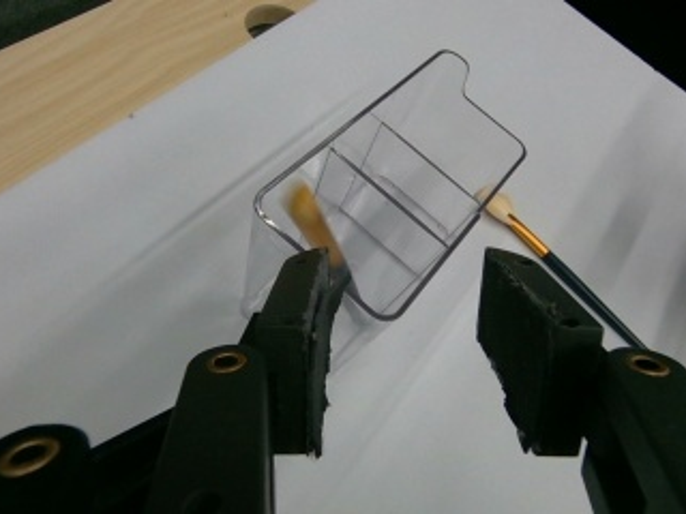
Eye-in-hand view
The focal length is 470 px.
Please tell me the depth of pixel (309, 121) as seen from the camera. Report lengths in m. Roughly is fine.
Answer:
0.30
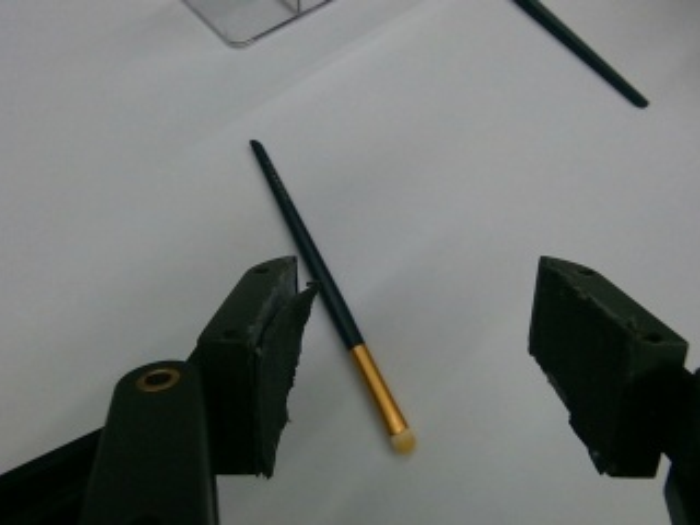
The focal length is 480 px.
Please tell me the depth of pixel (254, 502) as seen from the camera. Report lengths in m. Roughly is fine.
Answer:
0.17
